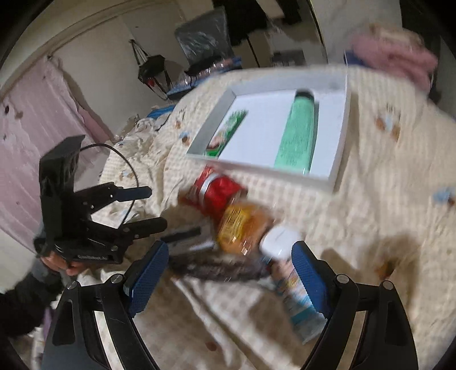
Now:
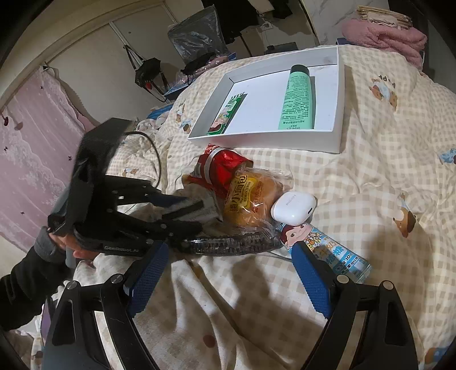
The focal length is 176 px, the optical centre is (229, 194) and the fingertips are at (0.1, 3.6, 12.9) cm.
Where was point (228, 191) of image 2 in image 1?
[222, 221]
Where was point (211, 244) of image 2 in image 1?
[203, 268]
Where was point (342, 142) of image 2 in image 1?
[337, 183]
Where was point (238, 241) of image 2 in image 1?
[228, 269]
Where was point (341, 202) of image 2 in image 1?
[326, 244]
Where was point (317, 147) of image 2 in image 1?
[311, 186]
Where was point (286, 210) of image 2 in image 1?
[274, 245]
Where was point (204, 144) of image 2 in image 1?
[202, 162]
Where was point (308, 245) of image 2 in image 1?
[290, 281]
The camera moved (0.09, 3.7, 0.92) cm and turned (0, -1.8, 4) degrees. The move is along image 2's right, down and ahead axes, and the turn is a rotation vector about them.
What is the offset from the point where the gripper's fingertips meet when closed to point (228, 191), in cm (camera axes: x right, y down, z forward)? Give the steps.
Same point in image 1: (222, 221)
Lens distortion: small
With the camera's turn undone = (222, 221) rotated by (0, 1.8, -4) degrees = (229, 221)
Shift in y = 221 − 191 = 30 px
Pixels from centre = 221 − 194 = 27 px
Depth = (focal length × move down − pixels from centre × move ahead) ÷ shift = (176 × 3.7 − 27 × 0.92) ÷ 30 = (651.2 − 24.84) ÷ 30 = 626.36 ÷ 30 = 20.9 cm
Right of the camera = (x − centre x) × depth ÷ focal length = (228 − 229) × 20.9 ÷ 176 = -0.1 cm
Down from the camera = (y − centre y) × depth ÷ focal length = (191 − 194) × 20.9 ÷ 176 = -0.4 cm
Offset = (right, down, depth) − fingertips = (-0.1, -0.4, 20.9) − (0.1, 3.6, 12.9) = (-0.2, -4.0, 8.0) cm
Between the fingers? no
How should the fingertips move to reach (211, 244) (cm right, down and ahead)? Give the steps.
Same point in image 1: (203, 268)
Lens distortion: too large to triangulate
Depth by eye ≈ 17.3 cm
Right of the camera = (x − centre x) × depth ÷ focal length = (211 − 229) × 17.3 ÷ 176 = -1.8 cm
Down from the camera = (y − centre y) × depth ÷ focal length = (244 − 194) × 17.3 ÷ 176 = 4.9 cm
Offset = (right, down, depth) − fingertips = (-1.8, 4.9, 17.3) − (0.1, 3.6, 12.9) = (-1.9, 1.3, 4.4) cm
Between the fingers? no
